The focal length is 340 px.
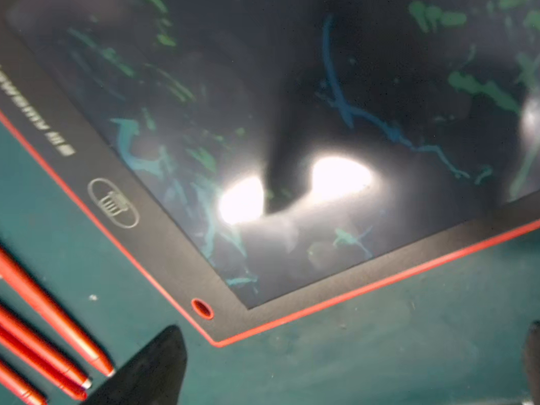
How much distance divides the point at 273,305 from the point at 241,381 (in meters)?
0.053

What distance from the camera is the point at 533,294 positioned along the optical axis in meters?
0.111

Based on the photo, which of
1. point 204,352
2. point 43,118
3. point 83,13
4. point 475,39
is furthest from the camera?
point 204,352

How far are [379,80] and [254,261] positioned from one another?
81 millimetres

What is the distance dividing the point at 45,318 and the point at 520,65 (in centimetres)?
22.0

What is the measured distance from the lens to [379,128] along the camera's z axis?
0.098 m

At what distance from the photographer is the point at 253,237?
0.135 m

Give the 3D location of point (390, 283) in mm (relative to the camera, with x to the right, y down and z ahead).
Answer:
(46, 28, 127)

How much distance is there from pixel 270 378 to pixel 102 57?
143 mm

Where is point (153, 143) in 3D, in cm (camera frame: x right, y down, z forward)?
(-3.7, -2.0, 12.7)

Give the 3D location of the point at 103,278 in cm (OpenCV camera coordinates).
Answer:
(-6.7, 2.8, 17.2)

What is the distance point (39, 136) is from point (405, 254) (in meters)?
0.135

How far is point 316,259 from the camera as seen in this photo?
13.2 centimetres

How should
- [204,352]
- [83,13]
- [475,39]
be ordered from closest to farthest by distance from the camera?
[475,39], [83,13], [204,352]

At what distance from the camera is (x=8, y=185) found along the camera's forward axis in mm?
158

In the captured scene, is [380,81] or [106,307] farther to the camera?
[106,307]

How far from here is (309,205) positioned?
0.121 m

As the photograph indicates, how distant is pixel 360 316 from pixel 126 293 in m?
0.101

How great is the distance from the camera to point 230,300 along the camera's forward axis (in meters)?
0.157

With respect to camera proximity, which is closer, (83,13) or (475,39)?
(475,39)

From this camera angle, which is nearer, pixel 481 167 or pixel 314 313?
pixel 481 167

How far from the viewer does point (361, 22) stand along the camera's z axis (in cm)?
8.5

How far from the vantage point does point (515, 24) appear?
7.3cm
